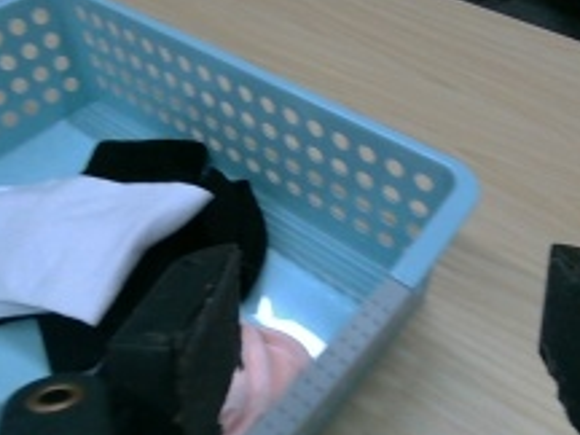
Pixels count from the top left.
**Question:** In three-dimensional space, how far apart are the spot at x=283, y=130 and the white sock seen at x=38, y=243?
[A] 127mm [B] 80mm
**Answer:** [A]

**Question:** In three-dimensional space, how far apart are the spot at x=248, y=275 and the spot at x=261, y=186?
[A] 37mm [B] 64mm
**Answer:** [B]

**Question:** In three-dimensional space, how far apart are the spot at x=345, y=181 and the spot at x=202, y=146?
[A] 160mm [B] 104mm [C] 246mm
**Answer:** [B]

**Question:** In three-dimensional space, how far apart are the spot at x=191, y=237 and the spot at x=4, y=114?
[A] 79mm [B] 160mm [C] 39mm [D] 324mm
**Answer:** [B]

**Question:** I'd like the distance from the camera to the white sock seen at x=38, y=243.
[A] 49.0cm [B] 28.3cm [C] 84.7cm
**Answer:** [B]

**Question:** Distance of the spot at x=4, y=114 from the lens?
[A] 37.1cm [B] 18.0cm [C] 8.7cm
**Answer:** [A]

